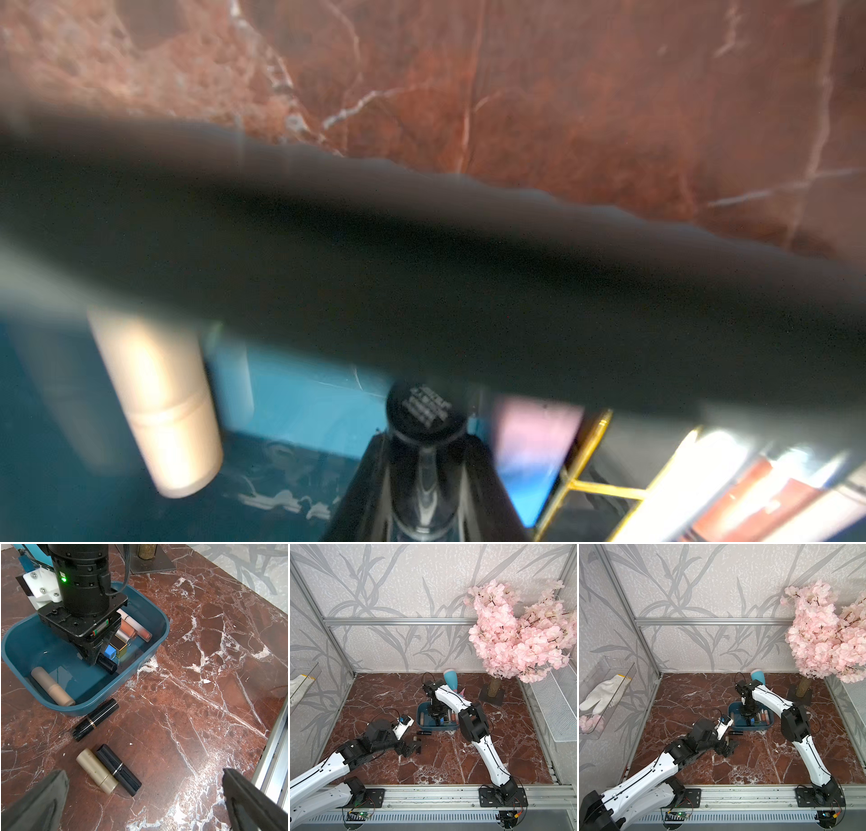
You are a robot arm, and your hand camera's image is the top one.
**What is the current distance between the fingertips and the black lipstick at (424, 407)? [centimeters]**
Roughly 2.7 cm.

